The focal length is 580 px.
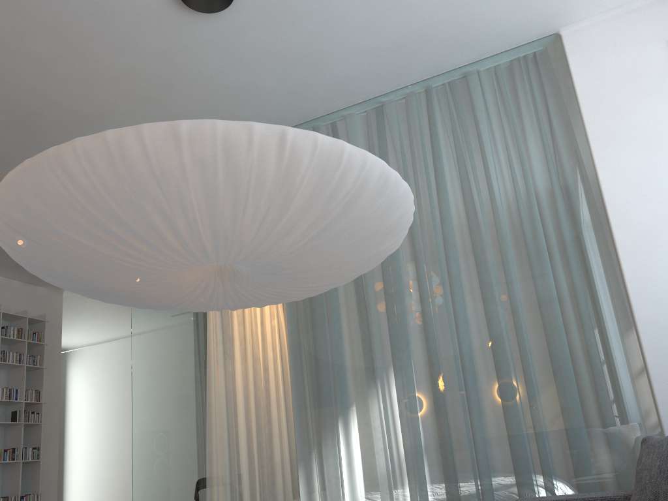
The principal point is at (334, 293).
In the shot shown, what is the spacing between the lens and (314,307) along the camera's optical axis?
3231mm

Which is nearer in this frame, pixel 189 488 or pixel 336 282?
pixel 336 282

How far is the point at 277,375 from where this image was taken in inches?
127

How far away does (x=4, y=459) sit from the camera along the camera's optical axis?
490cm

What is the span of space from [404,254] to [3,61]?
7.18 feet

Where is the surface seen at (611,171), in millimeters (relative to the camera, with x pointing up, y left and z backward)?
(579, -1317, -2737)

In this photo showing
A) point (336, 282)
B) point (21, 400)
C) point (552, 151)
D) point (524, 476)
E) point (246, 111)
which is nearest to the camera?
point (336, 282)

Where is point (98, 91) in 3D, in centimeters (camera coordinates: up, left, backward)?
(108, 125, -306)

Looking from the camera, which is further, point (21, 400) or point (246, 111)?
point (21, 400)

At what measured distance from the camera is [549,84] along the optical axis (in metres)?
2.95

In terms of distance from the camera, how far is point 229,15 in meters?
2.65

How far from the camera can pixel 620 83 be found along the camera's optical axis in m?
2.81

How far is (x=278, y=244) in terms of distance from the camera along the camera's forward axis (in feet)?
5.98

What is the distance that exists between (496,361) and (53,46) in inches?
101

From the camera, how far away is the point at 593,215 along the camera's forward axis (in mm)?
2727

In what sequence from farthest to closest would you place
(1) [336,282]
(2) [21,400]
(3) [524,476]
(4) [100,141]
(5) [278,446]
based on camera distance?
1. (2) [21,400]
2. (5) [278,446]
3. (3) [524,476]
4. (1) [336,282]
5. (4) [100,141]

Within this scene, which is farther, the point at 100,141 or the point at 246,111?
the point at 246,111

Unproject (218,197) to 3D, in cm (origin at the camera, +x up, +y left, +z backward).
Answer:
(26, 32, -157)

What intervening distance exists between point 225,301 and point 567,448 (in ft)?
5.35

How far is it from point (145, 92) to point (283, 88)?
745mm

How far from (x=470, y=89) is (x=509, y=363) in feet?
4.90

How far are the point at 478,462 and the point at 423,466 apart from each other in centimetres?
26

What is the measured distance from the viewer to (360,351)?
3.06 meters
